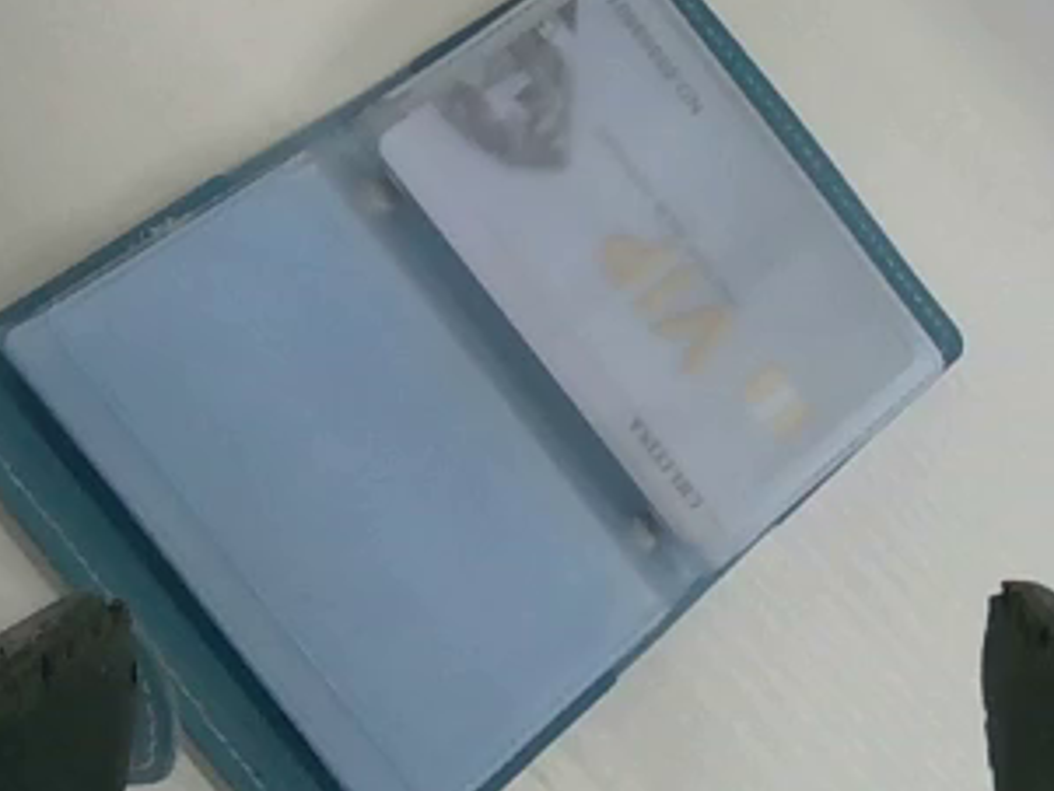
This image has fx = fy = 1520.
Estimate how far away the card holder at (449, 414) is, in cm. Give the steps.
Actual size ≈ 10.0 cm
Opposite edges: (270, 150), (656, 635)
Size in the image = √((656 − 270)² + (635 − 150)²) = 620 px
Distance = focal length × actual size / size in the image = 1520 × 10.0 / 620 = 24.5 cm
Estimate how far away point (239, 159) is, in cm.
24.9
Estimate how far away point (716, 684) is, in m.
0.26
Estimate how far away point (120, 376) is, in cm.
22.2
